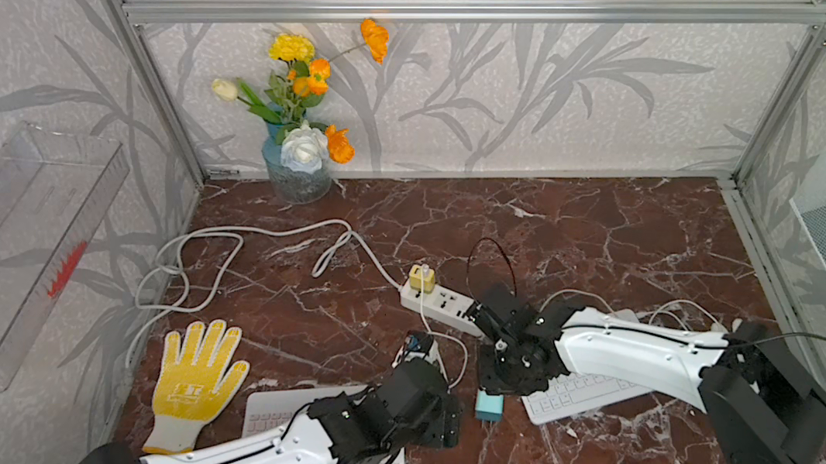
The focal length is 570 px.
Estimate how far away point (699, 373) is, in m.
0.503
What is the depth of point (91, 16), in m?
0.911
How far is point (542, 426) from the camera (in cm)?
89.1
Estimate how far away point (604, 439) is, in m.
0.876
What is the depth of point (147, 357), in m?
0.967
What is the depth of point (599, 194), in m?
1.207
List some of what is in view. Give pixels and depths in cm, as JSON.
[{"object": "grey power strip cable", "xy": [228, 231], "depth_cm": 113.7}, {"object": "glass vase with flowers", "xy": [299, 153], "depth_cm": 90.1}]
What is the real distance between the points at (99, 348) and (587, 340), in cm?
79.0
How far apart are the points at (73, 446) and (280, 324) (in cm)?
34.7
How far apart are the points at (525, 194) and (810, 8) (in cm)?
59.0
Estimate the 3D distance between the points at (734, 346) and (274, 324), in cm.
75.2
